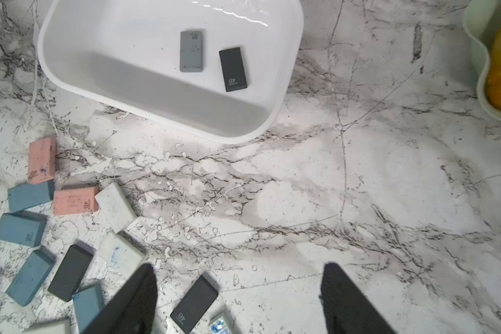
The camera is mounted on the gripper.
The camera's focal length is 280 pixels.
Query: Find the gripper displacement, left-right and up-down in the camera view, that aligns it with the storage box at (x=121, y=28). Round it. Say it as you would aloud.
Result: Left fifteen centimetres and up four centimetres
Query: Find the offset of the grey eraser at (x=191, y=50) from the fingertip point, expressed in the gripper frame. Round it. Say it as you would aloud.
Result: Left six centimetres, up two centimetres and forward twenty-six centimetres
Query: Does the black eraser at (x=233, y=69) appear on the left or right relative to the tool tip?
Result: Left
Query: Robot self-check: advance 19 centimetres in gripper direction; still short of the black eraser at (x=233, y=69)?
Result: Yes
